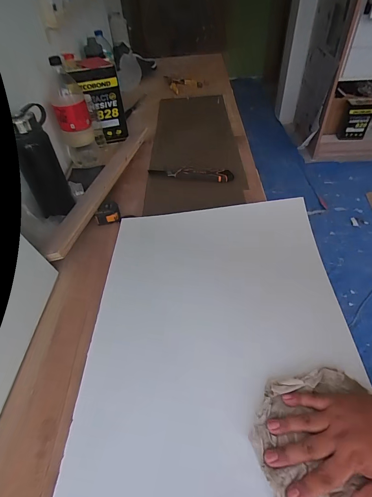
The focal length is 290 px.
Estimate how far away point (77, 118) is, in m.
0.836
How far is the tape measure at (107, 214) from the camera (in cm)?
74.2
